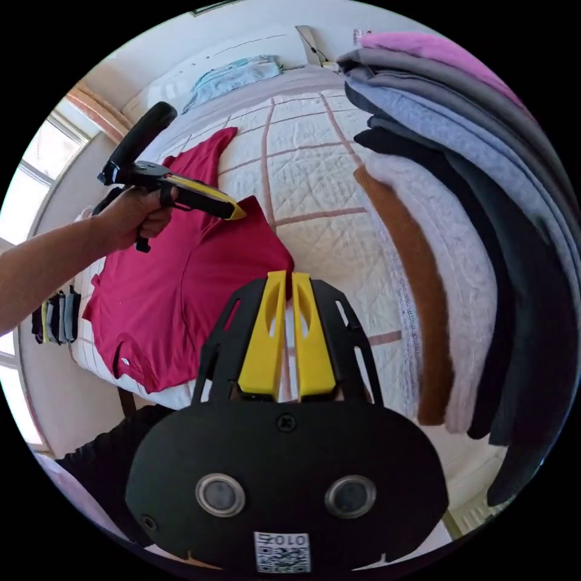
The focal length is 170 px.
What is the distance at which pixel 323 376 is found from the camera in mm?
64

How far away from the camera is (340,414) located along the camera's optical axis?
0.151 feet

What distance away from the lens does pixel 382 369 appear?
0.184m

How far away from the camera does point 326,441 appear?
4.0cm

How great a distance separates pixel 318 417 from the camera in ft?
0.150

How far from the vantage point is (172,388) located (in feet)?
0.771

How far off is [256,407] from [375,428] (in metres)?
0.040

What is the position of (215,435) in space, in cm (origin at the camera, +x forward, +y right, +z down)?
(4.0, -2.4, 4.4)

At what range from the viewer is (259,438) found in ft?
0.134

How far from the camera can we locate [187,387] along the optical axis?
0.751 ft

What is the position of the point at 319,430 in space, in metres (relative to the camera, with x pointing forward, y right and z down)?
(0.043, 0.009, 0.041)

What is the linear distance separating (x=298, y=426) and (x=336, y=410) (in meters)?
0.013

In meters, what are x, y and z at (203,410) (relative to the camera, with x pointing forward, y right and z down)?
(0.046, -0.030, 0.039)

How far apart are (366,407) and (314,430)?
0.019 metres

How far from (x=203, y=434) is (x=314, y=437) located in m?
0.035

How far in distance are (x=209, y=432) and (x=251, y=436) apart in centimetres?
1.4

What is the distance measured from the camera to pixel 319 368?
67mm
